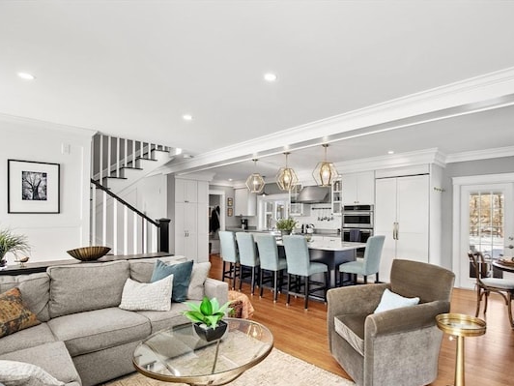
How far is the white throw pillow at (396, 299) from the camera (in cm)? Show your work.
Opposite edges: (375, 308), (419, 299)
Physical span: about 38.4 cm
Span in pixels = sqrt((419 - 375)^2 + (308 - 299)^2) = 45 px
Focal length: about 310 px
Distance = focal length * physical span / span in pixels = 310 * 38.4 / 45 = 264.5 cm
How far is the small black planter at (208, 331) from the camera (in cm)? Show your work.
Opposite edges: (194, 329), (228, 326)
Physical span: about 23.0 cm
Span in pixels = sqrt((228 - 194)^2 + (329 - 326)^2) = 34 px
Distance = focal length * physical span / span in pixels = 310 * 23.0 / 34 = 209.7 cm
